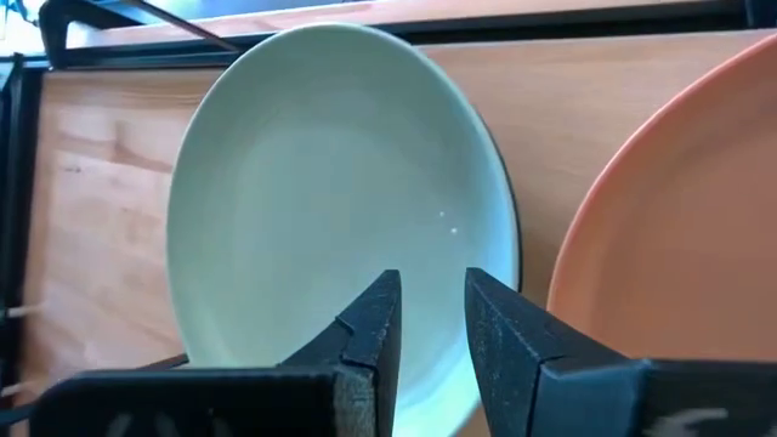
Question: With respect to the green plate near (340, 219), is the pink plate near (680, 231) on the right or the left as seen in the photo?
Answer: Right

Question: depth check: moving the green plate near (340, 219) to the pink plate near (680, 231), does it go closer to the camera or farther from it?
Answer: Closer

